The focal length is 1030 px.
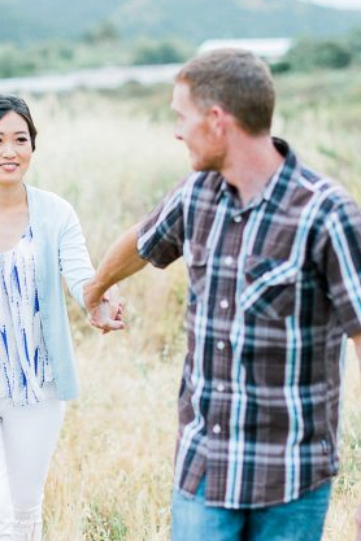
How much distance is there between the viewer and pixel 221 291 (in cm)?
242

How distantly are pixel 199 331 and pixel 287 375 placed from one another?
0.23 m

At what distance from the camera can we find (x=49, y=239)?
3464mm

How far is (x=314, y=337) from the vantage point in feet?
7.92

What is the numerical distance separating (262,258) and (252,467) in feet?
1.59

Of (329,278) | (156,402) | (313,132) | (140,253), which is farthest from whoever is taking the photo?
(313,132)

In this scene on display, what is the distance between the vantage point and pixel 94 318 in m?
3.40

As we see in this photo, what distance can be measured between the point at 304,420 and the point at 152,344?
4297 millimetres

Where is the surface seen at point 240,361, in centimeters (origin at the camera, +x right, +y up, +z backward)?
(14, -21, -240)

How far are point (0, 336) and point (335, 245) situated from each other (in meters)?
1.50

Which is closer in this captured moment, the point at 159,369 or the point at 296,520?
the point at 296,520

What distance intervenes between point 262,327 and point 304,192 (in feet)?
1.05

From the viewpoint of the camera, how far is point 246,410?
7.87 ft

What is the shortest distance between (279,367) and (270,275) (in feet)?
0.73

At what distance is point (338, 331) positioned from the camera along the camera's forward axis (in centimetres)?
248

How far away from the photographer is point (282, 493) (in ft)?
7.84

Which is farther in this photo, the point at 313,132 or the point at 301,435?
the point at 313,132

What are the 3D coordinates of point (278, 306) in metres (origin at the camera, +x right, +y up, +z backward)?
(0.22, -0.08, -2.37)

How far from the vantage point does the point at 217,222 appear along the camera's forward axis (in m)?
2.44

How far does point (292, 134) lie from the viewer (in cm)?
1430

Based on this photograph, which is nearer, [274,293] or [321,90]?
[274,293]

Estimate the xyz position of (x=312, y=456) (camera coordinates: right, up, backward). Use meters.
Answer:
(0.31, -0.43, -2.42)

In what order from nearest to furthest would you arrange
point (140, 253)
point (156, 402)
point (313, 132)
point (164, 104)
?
point (140, 253)
point (156, 402)
point (313, 132)
point (164, 104)
